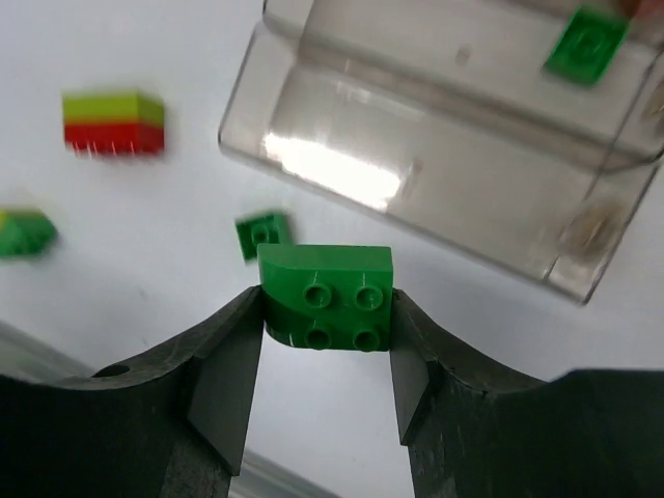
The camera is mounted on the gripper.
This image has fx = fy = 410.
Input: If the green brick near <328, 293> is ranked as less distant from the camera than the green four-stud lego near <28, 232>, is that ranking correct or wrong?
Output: correct
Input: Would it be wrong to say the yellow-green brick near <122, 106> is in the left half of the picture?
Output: no
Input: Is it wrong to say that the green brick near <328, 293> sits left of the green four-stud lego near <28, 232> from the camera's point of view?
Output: yes
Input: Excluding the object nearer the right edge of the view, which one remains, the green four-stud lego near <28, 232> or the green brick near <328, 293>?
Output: the green four-stud lego
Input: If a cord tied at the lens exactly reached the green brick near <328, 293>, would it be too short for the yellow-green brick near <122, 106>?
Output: yes
